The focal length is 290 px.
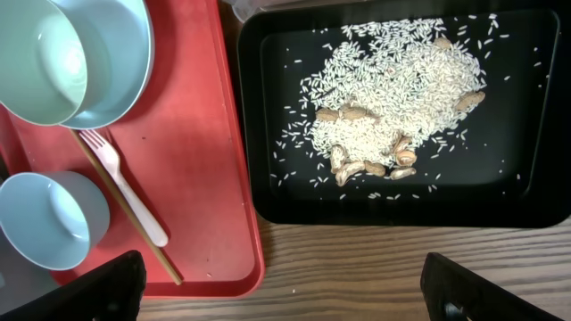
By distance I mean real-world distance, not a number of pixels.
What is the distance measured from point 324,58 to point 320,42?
0.047 ft

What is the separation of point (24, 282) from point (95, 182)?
0.561 ft

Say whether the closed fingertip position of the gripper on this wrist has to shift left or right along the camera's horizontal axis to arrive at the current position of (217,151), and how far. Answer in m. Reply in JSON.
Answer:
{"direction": "left", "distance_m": 0.070}

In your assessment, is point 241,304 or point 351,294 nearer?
point 351,294

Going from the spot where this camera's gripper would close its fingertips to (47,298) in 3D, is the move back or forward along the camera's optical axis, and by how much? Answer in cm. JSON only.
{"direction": "back", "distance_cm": 3.3}

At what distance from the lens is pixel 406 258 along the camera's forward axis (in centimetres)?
30.5

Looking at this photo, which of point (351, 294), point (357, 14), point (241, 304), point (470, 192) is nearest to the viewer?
point (357, 14)

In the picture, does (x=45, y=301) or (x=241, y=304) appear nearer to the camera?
(x=45, y=301)

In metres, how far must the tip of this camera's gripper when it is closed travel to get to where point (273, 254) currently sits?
0.248

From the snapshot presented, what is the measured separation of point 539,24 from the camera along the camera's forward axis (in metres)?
0.231

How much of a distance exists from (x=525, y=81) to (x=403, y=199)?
0.470 ft

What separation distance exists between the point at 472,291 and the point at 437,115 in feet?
0.736

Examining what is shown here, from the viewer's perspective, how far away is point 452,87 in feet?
0.830

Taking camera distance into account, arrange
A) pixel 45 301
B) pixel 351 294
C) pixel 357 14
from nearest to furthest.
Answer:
pixel 45 301 → pixel 357 14 → pixel 351 294

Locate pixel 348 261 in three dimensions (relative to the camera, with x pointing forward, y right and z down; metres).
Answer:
(0.317, 0.072, 0.112)

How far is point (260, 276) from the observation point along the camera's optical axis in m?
0.329

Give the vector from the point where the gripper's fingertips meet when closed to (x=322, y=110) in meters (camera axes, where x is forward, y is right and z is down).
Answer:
(0.182, 0.038, -0.082)

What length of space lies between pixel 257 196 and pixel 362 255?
0.132 meters

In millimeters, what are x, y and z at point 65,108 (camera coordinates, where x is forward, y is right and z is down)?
(310, -235, -55)

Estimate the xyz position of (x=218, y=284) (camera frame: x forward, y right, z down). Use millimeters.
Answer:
(355, -79, 154)

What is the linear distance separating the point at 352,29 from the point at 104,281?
25.7 cm

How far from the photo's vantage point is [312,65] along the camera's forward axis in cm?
26.9

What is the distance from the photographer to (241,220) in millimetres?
326

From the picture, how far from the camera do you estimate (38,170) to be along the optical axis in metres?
0.356

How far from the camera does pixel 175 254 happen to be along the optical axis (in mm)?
355

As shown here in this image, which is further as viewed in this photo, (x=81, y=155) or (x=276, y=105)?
(x=81, y=155)

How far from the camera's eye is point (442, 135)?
26.5 cm
